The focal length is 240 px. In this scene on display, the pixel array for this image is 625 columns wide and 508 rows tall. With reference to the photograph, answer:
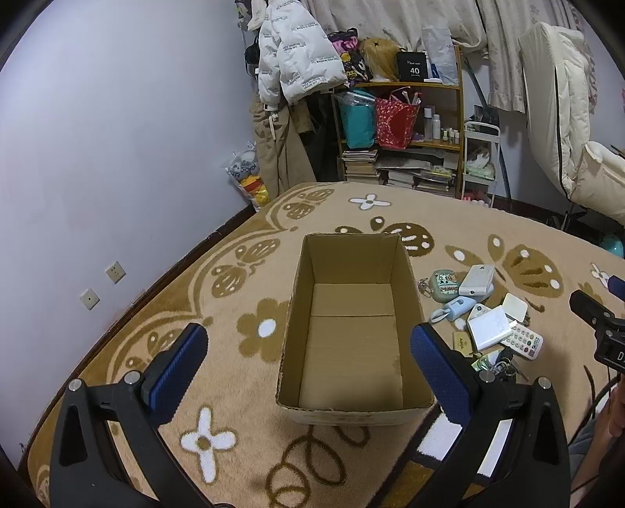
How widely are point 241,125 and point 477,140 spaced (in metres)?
1.39

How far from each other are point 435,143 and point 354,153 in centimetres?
45.1

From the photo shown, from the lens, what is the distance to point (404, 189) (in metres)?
0.66

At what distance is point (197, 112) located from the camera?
104.8cm

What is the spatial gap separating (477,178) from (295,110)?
1.02 m

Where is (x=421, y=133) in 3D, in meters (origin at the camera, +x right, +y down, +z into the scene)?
(0.596, -0.651, 1.072)

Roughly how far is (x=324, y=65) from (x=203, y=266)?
2.946 ft

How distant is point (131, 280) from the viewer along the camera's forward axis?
0.99m

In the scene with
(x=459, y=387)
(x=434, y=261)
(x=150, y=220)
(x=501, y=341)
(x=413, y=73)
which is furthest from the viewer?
(x=150, y=220)

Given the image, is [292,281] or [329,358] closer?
[329,358]

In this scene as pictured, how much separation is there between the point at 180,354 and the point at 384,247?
0.32 metres

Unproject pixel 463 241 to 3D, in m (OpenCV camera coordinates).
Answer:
(0.332, -0.030, 0.445)

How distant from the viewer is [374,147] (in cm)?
120.2

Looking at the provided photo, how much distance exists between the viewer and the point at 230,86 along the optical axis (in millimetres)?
1142

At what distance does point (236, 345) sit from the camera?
352 millimetres

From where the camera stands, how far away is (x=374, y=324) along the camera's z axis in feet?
1.14

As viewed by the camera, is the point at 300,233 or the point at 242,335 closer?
the point at 242,335

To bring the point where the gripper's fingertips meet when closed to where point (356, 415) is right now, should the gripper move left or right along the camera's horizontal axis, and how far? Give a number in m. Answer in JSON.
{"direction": "right", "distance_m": 0.041}

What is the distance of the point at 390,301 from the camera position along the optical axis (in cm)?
37.5

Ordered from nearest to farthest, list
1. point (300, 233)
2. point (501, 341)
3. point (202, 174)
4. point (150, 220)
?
point (501, 341), point (300, 233), point (150, 220), point (202, 174)

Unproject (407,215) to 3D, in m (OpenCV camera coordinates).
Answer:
(0.236, -0.096, 0.547)

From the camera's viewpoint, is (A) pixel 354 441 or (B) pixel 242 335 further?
(B) pixel 242 335

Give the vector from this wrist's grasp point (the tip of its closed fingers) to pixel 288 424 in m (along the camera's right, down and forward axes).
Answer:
(-0.026, 0.179, 0.121)

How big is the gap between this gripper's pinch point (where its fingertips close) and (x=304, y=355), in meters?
0.22

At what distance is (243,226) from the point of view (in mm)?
656

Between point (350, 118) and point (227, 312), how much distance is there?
3.565 feet

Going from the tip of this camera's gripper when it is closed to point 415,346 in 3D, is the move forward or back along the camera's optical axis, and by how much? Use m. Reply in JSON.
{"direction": "back", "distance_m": 0.029}
